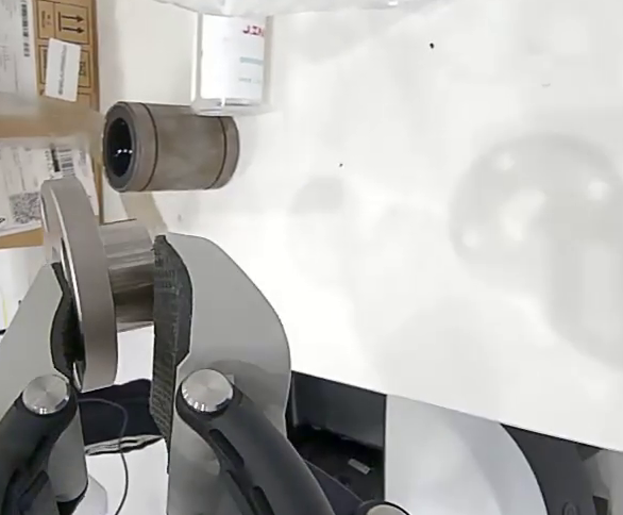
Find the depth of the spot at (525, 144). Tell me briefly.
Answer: The spot at (525, 144) sits 20.0 cm from the camera.
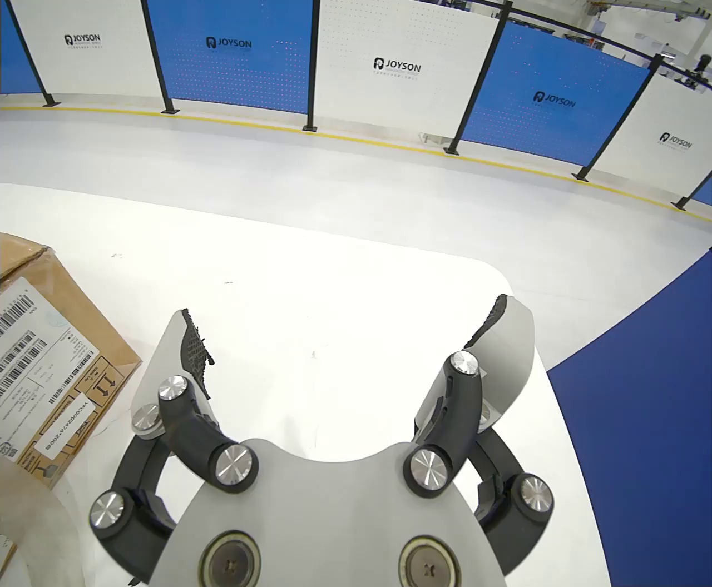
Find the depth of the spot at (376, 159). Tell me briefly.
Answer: The spot at (376, 159) sits 227.8 cm from the camera.
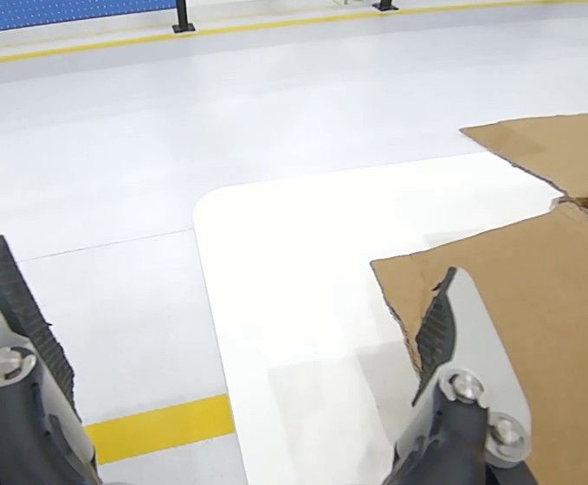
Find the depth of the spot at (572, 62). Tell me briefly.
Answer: The spot at (572, 62) sits 258.9 cm from the camera.
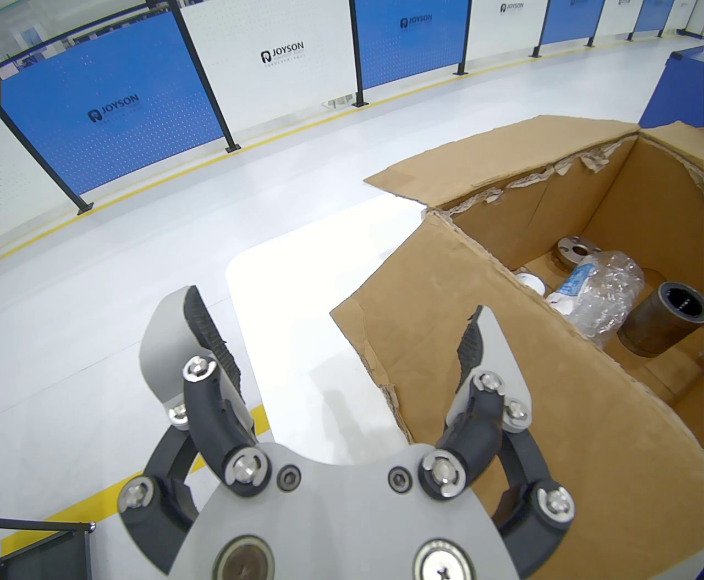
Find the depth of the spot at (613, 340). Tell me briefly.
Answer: The spot at (613, 340) sits 28.3 cm from the camera.
